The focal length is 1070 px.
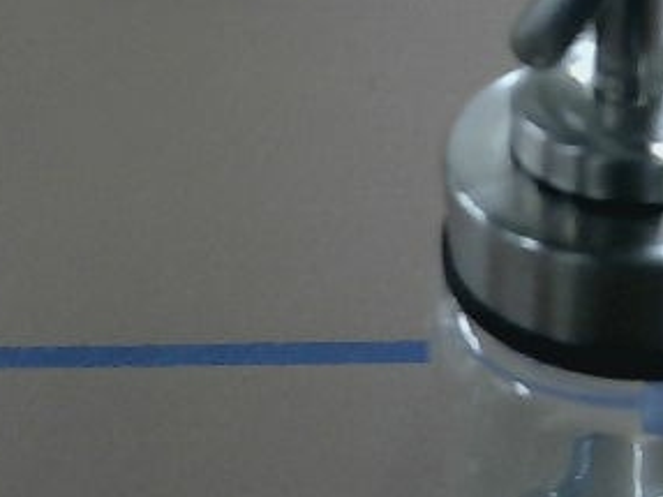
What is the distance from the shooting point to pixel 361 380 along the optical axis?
337 millimetres

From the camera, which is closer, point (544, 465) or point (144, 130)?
point (544, 465)

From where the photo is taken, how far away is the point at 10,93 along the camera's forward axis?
1.700ft

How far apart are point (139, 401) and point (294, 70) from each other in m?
0.205

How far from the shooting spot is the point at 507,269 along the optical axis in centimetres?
12.3

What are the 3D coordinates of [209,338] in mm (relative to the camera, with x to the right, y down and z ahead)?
(-41, 30, 364)

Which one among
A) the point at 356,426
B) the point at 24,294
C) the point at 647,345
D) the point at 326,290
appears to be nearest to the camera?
the point at 647,345

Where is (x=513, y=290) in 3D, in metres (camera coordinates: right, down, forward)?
(0.021, 0.005, 0.123)

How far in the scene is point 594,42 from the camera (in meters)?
0.122

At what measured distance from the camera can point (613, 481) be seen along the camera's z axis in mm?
131

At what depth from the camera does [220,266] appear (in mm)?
394

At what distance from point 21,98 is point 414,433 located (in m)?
0.286

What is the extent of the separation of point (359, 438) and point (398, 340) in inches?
1.66

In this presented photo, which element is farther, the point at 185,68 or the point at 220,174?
the point at 185,68

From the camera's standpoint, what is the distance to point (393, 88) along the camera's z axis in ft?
1.554

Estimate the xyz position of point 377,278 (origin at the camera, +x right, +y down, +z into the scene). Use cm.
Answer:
(1.6, 1.1, 37.6)

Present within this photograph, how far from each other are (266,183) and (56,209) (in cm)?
8.4

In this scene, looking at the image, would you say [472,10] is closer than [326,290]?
No

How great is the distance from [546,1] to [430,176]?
29.8 cm

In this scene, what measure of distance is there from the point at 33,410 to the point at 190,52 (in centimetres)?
23.0

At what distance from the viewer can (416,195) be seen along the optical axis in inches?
16.14

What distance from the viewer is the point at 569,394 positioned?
12.5 centimetres

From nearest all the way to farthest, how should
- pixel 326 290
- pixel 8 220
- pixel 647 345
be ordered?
pixel 647 345 < pixel 326 290 < pixel 8 220
